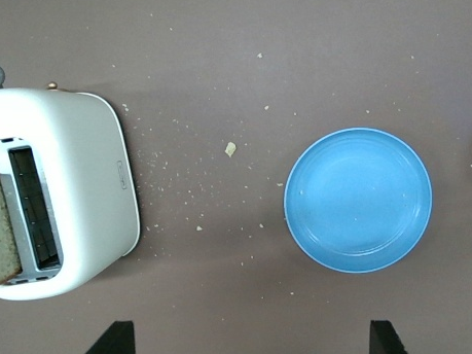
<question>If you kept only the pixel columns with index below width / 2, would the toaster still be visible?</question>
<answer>yes</answer>
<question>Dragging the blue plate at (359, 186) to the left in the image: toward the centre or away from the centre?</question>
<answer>toward the centre</answer>
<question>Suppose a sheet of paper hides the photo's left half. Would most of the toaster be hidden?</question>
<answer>yes</answer>
